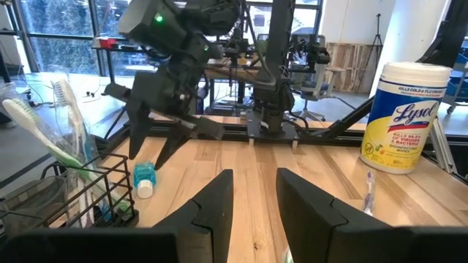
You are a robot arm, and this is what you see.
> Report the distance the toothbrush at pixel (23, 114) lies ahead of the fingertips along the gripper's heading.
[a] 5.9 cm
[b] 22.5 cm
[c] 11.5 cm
c
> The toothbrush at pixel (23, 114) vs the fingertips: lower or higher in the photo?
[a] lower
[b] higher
b
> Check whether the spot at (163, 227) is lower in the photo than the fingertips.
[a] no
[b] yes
b
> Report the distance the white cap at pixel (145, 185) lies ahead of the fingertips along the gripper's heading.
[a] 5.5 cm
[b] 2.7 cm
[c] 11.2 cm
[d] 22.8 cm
d
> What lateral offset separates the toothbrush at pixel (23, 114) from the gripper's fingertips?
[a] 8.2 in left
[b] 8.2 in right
a
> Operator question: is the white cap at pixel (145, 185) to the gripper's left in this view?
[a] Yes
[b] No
a
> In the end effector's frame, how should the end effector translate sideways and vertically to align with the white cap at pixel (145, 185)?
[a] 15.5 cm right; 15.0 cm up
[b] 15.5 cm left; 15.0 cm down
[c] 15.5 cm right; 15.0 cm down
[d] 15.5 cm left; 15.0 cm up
b
